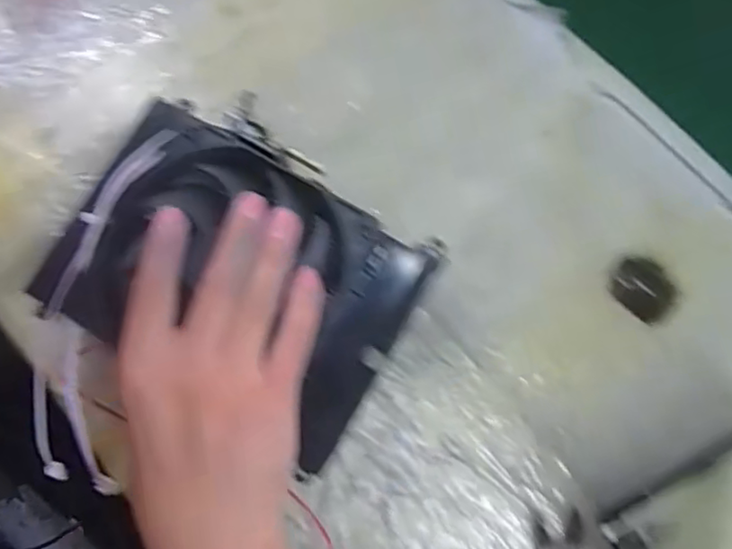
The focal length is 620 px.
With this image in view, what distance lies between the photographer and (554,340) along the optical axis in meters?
0.39

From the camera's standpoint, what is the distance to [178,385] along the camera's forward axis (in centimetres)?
26.8

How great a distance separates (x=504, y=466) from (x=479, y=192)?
0.569 ft

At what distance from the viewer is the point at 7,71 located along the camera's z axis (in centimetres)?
43.0

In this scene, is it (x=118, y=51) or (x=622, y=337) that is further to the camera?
(x=118, y=51)

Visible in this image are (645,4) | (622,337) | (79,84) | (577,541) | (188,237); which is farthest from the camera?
(645,4)

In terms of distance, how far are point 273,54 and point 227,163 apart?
5.91 inches

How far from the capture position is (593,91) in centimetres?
42.9

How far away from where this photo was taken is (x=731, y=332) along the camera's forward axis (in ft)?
1.27

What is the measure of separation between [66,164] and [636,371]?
0.39m

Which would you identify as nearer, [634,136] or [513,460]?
[513,460]

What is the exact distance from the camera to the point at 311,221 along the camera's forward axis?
311mm

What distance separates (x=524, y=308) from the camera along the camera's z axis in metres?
0.39

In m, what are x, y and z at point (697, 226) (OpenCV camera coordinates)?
(0.217, -0.031, 0.405)

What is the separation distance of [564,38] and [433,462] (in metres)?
0.31

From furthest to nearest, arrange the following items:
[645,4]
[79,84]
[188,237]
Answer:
[645,4] → [79,84] → [188,237]

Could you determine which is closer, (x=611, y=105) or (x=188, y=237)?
(x=188, y=237)

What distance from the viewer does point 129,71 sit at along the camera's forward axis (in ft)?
1.43

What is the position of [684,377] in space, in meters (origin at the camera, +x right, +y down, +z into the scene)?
(0.197, 0.064, 0.382)

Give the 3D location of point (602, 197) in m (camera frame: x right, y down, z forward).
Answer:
(0.159, -0.052, 0.415)

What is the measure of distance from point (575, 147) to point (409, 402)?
208 mm

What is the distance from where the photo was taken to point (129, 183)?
32.6 cm

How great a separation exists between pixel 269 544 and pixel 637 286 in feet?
0.90
